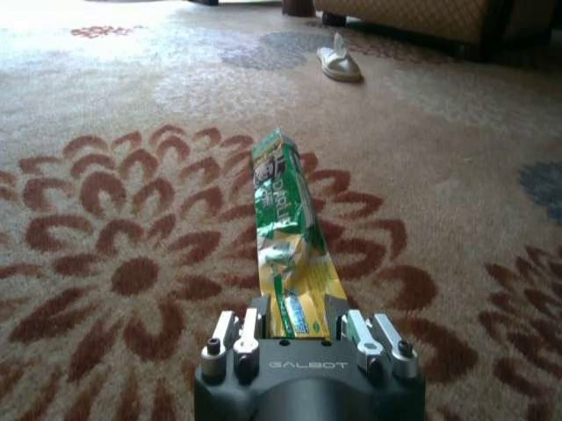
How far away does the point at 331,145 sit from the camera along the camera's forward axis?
0.479m

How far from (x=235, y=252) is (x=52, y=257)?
0.173m

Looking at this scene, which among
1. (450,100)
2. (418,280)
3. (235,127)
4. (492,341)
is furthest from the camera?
(450,100)

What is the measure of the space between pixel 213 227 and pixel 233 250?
0.038m

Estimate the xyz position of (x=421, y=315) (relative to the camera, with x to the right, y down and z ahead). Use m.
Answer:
(0.119, 0.067, 0.247)

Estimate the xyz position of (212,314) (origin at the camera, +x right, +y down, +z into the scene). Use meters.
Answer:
(-0.059, 0.063, 0.238)

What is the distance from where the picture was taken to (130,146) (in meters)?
0.434

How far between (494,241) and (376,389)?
11.68 inches

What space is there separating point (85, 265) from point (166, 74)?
0.543 m

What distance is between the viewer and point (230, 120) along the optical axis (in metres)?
0.527

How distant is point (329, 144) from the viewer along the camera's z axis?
1.571 ft

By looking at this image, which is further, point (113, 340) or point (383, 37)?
point (383, 37)

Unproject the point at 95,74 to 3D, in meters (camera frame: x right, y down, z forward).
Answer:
(-0.456, -0.252, 0.686)

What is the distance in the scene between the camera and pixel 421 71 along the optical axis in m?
0.899

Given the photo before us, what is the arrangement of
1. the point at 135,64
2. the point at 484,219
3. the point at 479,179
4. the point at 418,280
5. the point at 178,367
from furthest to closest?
the point at 135,64
the point at 479,179
the point at 484,219
the point at 418,280
the point at 178,367

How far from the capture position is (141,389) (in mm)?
193

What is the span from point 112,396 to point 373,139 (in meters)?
0.458

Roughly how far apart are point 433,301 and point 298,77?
2.016 ft

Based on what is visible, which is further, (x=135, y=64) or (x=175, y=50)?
(x=175, y=50)

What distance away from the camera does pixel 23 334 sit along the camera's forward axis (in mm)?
216

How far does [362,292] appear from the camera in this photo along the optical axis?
0.857ft

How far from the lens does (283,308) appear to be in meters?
0.232

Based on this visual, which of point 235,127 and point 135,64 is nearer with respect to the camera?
point 235,127
